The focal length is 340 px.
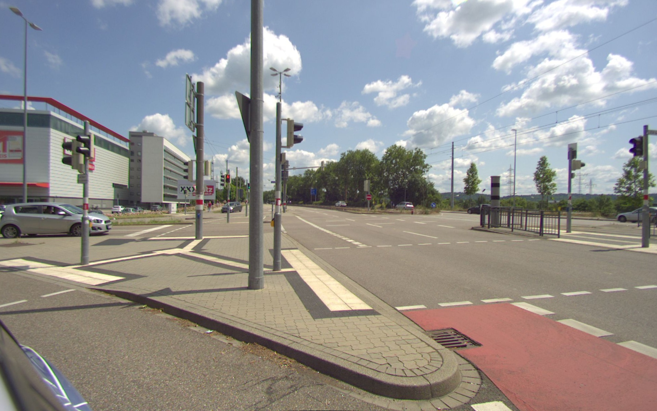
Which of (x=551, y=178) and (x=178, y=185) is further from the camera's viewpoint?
(x=178, y=185)

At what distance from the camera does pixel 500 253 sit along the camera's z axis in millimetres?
9394

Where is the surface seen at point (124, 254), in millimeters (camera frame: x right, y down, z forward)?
(-6046, 1477, 10363)

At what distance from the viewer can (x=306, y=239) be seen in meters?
13.5

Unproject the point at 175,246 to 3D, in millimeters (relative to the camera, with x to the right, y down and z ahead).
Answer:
(-5300, 1474, 12199)

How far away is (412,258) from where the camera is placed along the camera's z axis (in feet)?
29.1

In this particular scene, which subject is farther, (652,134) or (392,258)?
(652,134)

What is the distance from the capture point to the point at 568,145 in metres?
14.4

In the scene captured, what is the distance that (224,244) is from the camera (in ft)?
41.9

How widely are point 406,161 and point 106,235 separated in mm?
66823

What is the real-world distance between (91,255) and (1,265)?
1.98m

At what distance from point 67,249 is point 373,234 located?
11.6 meters

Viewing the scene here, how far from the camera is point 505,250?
9925 mm

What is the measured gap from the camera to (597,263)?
7.73 meters

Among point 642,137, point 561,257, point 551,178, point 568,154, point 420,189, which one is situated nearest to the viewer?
point 561,257

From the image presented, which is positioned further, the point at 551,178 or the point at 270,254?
the point at 551,178

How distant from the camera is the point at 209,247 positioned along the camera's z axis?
1209 centimetres

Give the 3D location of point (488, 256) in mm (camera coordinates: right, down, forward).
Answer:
(4309, 1318, 8902)

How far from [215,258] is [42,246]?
22.8ft

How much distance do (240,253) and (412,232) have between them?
29.3ft

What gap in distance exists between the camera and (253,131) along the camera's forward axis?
5.67 metres

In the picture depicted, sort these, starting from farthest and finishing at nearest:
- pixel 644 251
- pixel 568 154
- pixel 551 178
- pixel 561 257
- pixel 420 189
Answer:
1. pixel 420 189
2. pixel 551 178
3. pixel 568 154
4. pixel 644 251
5. pixel 561 257

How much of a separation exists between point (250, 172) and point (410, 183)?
230ft
